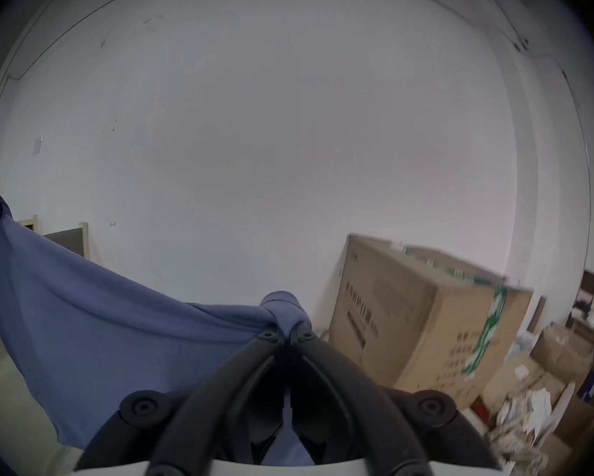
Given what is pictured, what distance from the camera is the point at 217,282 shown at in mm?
928

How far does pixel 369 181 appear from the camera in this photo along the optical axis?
2.866 feet

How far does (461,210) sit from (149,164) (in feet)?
5.52

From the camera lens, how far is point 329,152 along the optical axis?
0.85m

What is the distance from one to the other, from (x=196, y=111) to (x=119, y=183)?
596 mm

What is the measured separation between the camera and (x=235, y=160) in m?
0.85

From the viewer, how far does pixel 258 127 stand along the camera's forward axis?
828 mm

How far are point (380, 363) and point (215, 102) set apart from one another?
1.24 m

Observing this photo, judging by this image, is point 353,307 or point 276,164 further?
point 276,164

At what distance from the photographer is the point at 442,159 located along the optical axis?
85.3 cm

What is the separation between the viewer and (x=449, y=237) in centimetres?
92.3

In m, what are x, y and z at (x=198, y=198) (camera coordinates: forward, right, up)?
(0.870, -0.454, 0.187)

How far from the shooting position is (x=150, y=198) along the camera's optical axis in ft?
2.82

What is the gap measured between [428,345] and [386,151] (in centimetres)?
82.3

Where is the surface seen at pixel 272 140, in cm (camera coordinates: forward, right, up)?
(83.9, -10.5, 43.3)

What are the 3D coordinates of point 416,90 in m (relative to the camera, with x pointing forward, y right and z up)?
(0.793, 0.651, 0.789)

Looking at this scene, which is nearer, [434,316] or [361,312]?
[434,316]

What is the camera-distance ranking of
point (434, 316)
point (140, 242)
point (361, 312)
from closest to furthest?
point (434, 316) < point (361, 312) < point (140, 242)

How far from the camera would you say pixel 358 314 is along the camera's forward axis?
2.300 ft

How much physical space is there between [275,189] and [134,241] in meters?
0.83

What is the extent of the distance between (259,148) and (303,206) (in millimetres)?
330

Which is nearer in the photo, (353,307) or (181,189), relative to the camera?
(353,307)

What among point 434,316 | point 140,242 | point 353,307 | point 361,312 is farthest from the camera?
point 140,242
